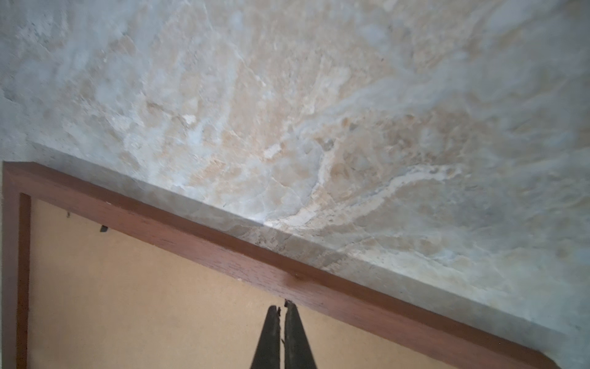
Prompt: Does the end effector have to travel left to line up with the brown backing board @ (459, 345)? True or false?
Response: false

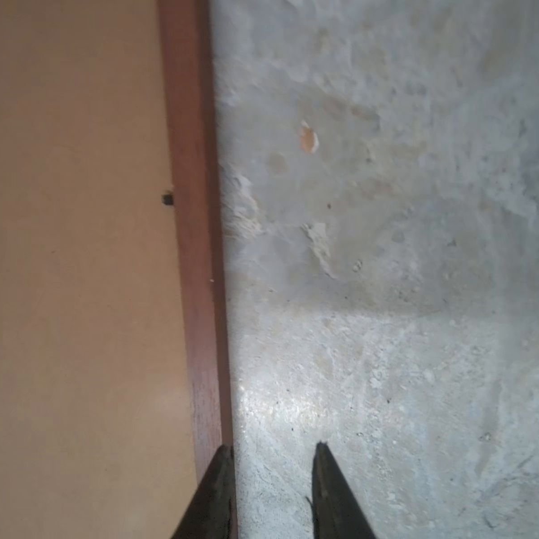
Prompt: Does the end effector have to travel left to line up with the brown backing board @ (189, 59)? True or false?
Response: true

